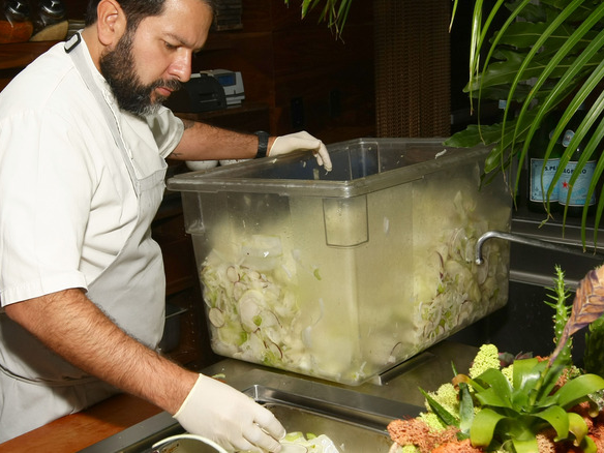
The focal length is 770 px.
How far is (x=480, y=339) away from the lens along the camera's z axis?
1.72 metres

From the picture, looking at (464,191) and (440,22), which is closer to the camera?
(464,191)

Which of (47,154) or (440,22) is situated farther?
(440,22)

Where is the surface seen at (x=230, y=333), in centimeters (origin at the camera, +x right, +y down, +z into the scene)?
(-12, 18, 126)

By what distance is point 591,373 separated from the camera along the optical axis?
2.88 ft

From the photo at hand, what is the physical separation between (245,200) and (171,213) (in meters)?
1.17

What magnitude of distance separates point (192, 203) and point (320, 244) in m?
0.26

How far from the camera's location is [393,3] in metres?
3.33

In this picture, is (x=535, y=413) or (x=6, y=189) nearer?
(x=535, y=413)

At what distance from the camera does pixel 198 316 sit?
101 inches

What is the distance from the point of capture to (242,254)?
121 centimetres

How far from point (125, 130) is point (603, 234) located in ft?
3.55

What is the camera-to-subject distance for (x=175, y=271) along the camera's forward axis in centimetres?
251

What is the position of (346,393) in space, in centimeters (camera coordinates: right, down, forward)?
(7, 25, 114)

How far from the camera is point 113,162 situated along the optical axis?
1.24 m

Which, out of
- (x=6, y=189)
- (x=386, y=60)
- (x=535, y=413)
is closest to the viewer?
(x=535, y=413)

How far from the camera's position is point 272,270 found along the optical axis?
118 centimetres

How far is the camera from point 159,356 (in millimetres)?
1057

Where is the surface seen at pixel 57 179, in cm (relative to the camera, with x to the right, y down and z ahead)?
(-34, -6, 105)

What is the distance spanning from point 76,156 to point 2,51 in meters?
1.39

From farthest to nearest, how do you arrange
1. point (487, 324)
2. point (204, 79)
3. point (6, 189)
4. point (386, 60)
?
point (386, 60), point (204, 79), point (487, 324), point (6, 189)

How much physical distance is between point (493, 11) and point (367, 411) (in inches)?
22.1

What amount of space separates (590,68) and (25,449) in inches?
38.1
